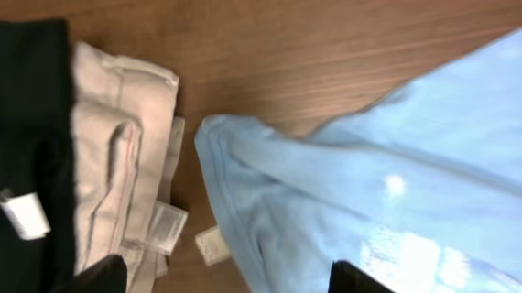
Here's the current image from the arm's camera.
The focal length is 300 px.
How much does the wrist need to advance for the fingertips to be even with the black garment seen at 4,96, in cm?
Around 11.2 cm
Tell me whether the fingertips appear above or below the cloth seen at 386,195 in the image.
Below
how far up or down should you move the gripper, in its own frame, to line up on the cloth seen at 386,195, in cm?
Down 5.1 cm
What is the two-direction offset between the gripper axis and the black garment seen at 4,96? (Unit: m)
Left 0.140 m / up 0.030 m
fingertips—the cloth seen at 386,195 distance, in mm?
Around 184 mm
